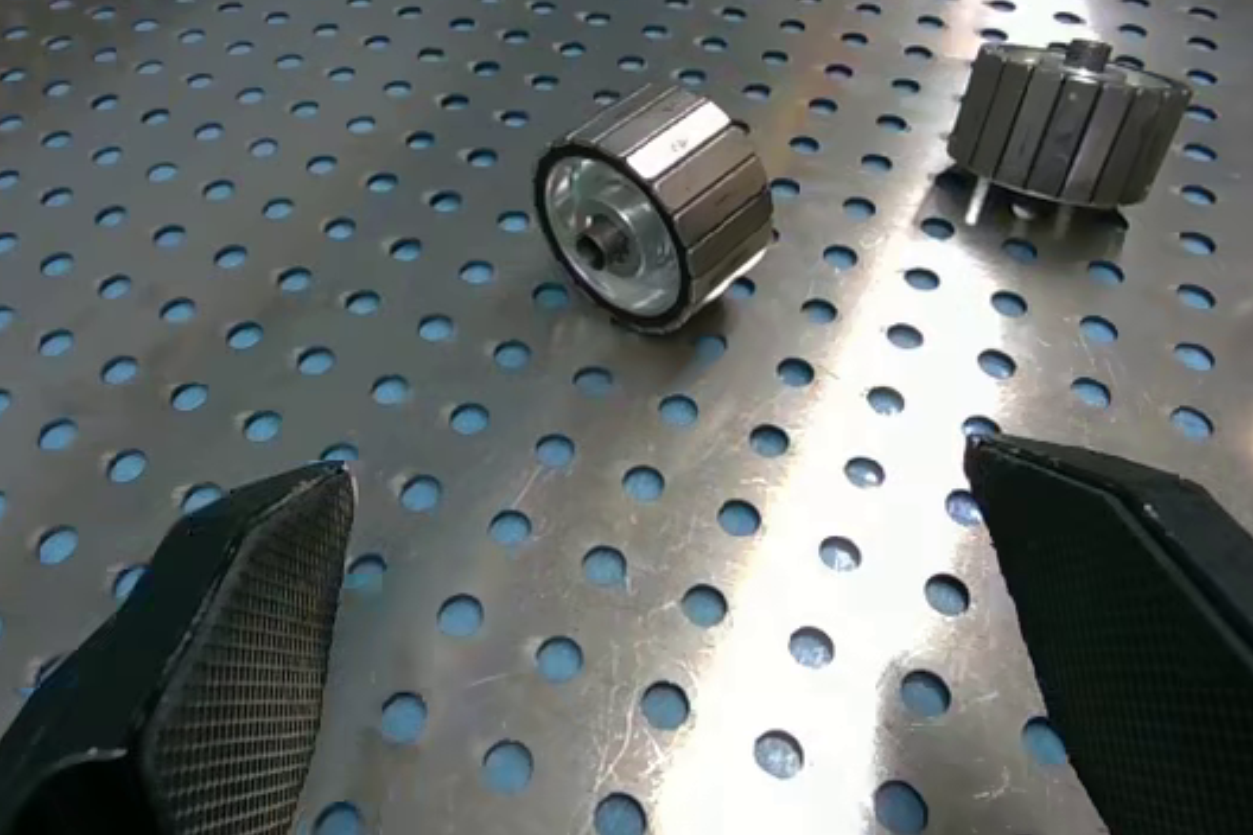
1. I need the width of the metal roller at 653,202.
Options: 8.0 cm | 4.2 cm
4.2 cm
